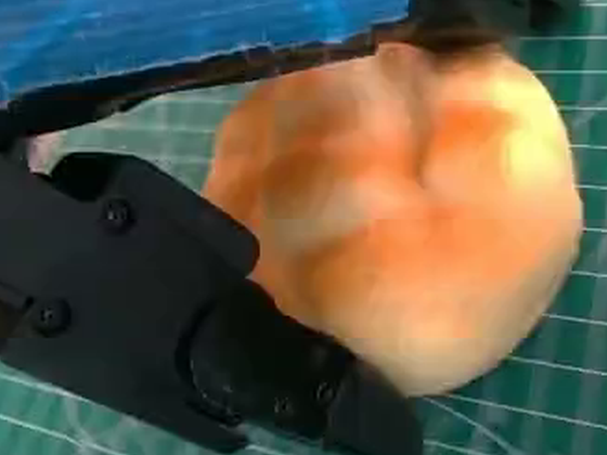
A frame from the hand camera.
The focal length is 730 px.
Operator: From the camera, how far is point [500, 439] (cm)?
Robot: 13.7
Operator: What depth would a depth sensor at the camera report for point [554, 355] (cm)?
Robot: 13.7
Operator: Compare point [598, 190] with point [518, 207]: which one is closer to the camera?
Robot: point [518, 207]
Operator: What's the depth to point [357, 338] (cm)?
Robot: 11.9
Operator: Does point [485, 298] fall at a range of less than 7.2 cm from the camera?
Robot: No
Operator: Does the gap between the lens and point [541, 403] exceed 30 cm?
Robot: No
